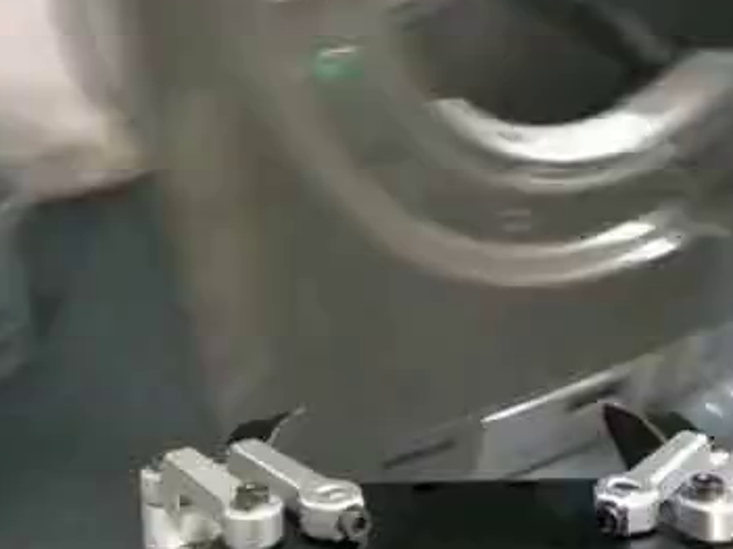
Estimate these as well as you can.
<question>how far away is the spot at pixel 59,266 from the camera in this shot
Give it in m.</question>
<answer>Approximately 1.114 meters.</answer>
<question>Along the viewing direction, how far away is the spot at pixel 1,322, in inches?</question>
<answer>Somewhere near 35.6 inches.</answer>
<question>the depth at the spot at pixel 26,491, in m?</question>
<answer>Estimated at 0.779 meters.</answer>
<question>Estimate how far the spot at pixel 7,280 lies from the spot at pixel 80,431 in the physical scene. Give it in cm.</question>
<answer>Just about 21.3 centimeters.</answer>
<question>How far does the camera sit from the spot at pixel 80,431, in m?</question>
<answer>0.845 meters.</answer>
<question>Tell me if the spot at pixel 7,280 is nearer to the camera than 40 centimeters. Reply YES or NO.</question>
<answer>NO</answer>
